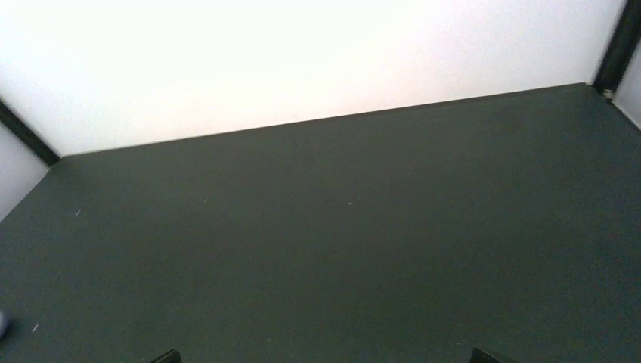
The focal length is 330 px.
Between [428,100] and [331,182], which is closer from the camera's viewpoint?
[331,182]

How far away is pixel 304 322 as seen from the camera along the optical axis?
363 millimetres

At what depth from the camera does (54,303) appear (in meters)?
0.463

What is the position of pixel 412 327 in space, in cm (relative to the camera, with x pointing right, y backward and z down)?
(9.8, -33.5, 15.0)

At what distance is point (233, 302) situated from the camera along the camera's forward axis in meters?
0.400

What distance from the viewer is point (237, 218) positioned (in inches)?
19.66

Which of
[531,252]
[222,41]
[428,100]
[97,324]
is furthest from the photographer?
[428,100]

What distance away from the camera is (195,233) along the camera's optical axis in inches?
19.63

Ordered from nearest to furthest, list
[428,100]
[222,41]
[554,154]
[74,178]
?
[554,154] < [222,41] < [428,100] < [74,178]

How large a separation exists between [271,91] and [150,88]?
24.9 centimetres

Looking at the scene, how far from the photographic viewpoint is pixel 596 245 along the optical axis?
1.160 ft

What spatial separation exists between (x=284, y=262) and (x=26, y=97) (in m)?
0.710

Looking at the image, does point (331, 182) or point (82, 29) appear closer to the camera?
point (331, 182)

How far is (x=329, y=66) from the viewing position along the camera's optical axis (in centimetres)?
58.8

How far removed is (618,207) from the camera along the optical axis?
0.379m

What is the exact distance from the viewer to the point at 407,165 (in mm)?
502

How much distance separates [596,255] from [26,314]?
0.729 metres

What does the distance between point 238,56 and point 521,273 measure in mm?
543

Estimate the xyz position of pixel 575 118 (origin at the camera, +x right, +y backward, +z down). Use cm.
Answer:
(39.7, -49.7, -9.9)

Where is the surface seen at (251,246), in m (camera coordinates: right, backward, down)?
(-0.091, -0.457, 0.090)

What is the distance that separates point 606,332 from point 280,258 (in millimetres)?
343

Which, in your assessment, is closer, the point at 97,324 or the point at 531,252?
the point at 531,252

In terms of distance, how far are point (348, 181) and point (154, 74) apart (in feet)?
1.434
